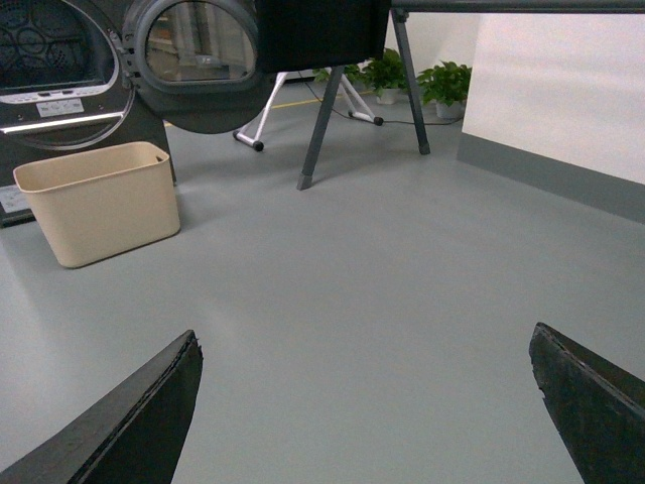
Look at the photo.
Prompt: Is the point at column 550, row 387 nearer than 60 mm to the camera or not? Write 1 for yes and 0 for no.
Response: 0

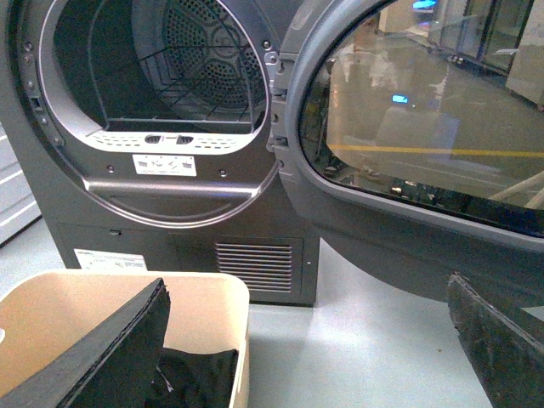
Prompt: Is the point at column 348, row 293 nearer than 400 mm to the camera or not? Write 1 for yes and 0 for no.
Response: 0

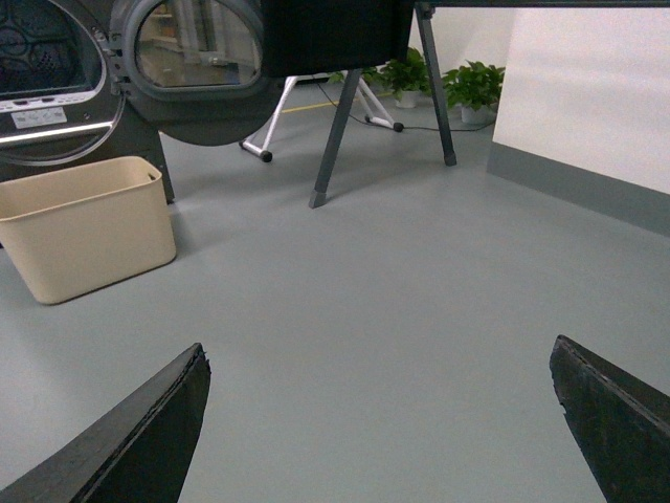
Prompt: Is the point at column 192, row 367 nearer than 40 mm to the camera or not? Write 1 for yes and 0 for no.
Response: 0

